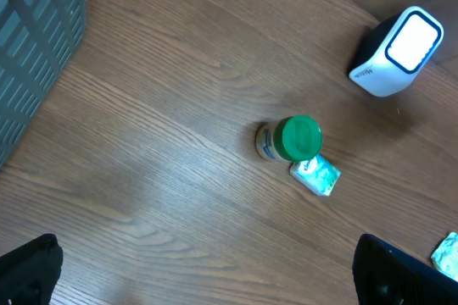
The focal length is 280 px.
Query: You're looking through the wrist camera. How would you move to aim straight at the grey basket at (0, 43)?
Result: Aiming the tool tip at the grey basket at (0, 43) without moving forward requires 14 cm to the left and 6 cm up.
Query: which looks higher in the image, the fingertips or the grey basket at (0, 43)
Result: In the image, the grey basket at (0, 43) appears higher than the fingertips.
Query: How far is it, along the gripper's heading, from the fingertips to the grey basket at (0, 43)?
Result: For the fingertips to be even with the grey basket at (0, 43), the arm must advance 13 cm.
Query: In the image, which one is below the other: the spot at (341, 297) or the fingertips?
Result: The spot at (341, 297) appears below the fingertips in the image.
